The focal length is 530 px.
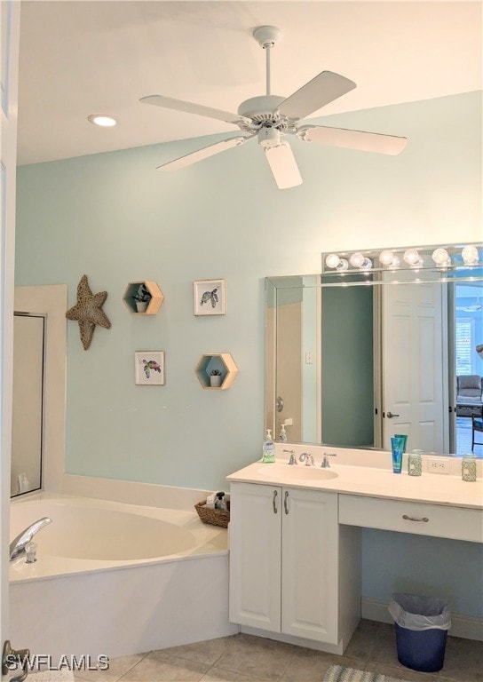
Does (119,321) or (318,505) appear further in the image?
(119,321)

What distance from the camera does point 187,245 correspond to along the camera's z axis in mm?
3443

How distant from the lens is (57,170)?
3.87 meters

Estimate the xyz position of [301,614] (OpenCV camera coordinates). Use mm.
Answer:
(285, 1303, 2516)

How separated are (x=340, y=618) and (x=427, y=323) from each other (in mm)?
1533

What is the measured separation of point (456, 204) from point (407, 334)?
73 centimetres

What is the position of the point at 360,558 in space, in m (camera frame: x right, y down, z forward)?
(0.65, 1.18, 2.88)

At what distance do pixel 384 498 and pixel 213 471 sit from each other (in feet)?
4.22

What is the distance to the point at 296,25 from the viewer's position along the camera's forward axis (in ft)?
7.09

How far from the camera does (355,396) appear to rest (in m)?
2.97

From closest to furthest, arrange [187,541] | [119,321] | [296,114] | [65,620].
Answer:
[296,114]
[65,620]
[187,541]
[119,321]

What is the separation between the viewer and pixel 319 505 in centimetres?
249

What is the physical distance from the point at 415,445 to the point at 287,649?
1.21 metres

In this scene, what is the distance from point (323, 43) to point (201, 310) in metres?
1.65

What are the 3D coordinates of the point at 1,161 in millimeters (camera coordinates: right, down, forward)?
(-464, -347, 1021)

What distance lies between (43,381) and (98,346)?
54 centimetres

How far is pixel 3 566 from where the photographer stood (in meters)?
1.06

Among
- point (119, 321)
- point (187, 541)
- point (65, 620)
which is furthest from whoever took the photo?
point (119, 321)

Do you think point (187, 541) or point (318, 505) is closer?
point (318, 505)

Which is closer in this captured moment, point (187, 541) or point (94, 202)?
point (187, 541)

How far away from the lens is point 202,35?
7.36 ft

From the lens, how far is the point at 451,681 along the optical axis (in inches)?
92.6

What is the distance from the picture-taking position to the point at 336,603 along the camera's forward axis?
2.45 metres
